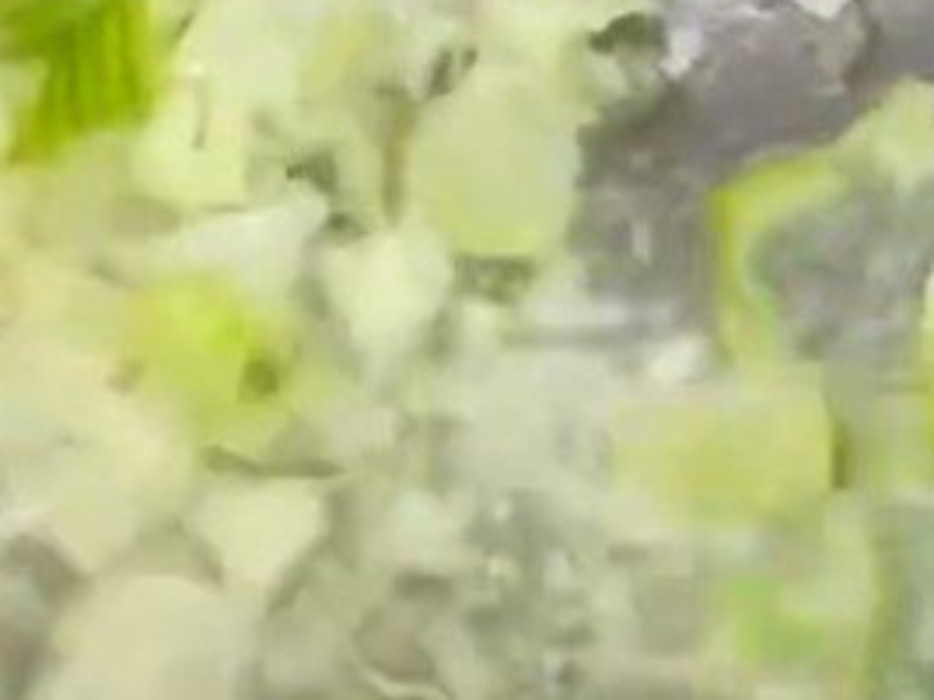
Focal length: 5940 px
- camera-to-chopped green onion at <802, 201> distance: 37.0cm.
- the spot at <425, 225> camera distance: 36.7cm.
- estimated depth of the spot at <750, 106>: 37.7cm.
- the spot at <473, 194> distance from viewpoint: 36.8cm.
